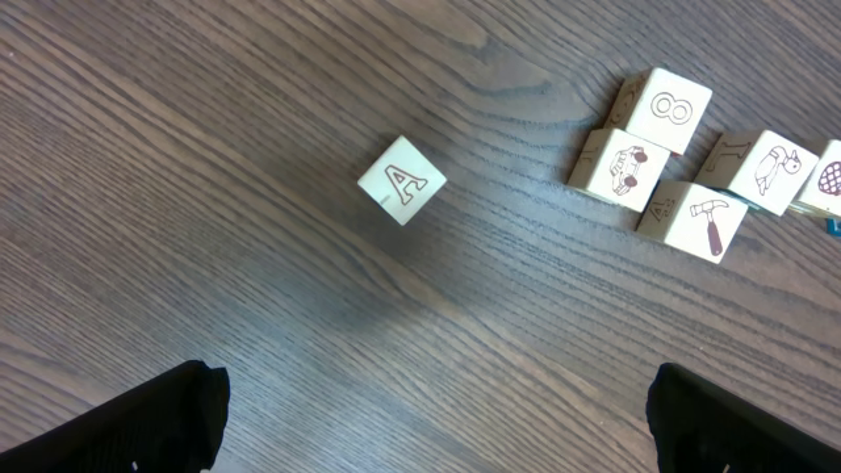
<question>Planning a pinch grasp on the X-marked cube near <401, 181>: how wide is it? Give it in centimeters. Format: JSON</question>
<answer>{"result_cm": 2.9}</answer>
